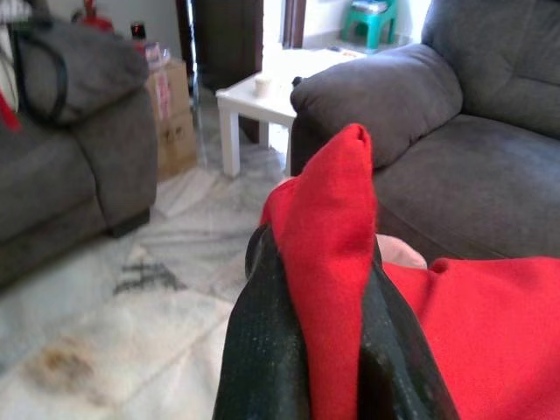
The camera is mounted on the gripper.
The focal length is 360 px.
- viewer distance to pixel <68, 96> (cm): 75.7
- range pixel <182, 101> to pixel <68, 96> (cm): 49.3
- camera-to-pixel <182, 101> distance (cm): 121.8
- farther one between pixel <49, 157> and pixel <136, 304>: pixel <136, 304>
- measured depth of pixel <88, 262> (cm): 99.7
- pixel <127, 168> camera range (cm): 94.7
